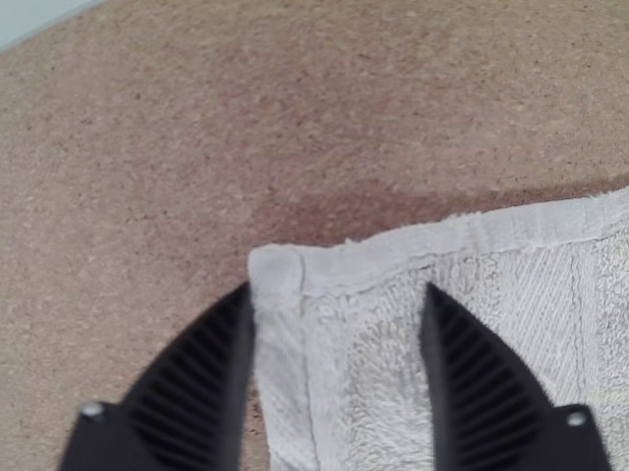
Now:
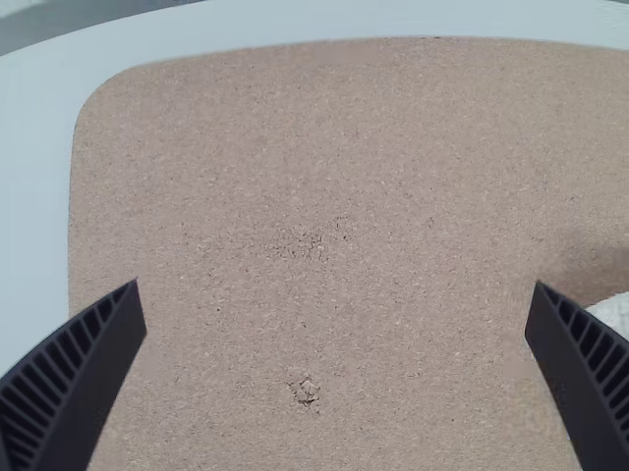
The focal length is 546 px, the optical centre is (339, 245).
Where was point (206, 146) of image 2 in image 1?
[2, 261]
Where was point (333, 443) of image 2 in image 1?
out of view
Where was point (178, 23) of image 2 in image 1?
out of view
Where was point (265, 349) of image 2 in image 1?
out of view
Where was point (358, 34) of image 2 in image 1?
out of view
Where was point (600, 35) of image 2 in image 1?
out of view
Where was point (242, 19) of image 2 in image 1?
out of view
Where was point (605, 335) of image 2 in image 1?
on the gripper
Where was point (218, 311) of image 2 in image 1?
out of view
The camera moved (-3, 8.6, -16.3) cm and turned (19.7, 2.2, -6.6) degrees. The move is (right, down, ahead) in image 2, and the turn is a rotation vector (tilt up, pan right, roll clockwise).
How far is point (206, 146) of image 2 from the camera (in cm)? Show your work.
Same point in image 1: (2, 261)
Lens distortion: too large to triangulate
Depth ≈ 27.4 cm
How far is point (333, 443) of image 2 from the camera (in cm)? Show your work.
Same point in image 1: out of view, so can't triangulate
Depth ≈ 24.1 cm
